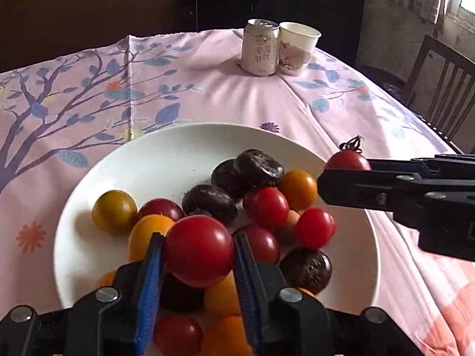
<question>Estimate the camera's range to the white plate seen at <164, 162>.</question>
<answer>Approx. 28.0 cm</answer>
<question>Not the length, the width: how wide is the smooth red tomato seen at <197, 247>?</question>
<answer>Approx. 2.9 cm</answer>
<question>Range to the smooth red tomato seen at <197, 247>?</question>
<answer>Approx. 10.5 cm</answer>
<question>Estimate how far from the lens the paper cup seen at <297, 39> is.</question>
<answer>Approx. 41.8 cm</answer>
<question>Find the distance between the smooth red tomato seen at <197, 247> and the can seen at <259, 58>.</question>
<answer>Approx. 41.6 cm</answer>
